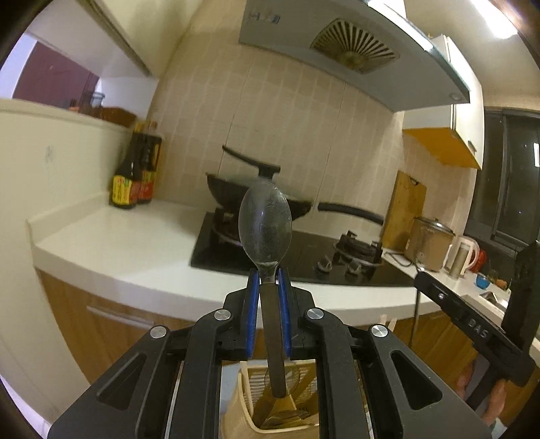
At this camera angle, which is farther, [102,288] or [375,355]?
[102,288]

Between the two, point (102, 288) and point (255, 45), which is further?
point (255, 45)

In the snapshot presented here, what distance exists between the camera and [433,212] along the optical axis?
1.149 meters

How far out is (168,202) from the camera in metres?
0.764

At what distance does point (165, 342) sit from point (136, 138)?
0.653 meters

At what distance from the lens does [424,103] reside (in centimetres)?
65.1

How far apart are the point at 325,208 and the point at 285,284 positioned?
0.432 meters

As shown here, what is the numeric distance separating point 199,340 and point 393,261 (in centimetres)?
94.3

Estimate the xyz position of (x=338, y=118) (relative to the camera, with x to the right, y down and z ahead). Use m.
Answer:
(0.324, -0.498, 0.851)

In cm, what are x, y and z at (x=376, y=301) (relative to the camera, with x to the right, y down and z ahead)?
(24.9, 18.0, 41.3)

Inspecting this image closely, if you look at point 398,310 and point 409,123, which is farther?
point 409,123

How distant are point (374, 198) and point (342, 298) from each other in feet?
2.602

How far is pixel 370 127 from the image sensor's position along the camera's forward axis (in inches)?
35.23

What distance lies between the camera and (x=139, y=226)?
0.465 metres

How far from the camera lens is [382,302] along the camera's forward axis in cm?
41.2

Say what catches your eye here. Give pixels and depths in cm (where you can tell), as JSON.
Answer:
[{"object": "slatted holder", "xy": [287, 415]}, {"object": "spoon", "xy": [265, 230], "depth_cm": 12.1}]

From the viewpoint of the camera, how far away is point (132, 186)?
1.713 feet

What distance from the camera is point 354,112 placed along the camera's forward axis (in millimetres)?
856
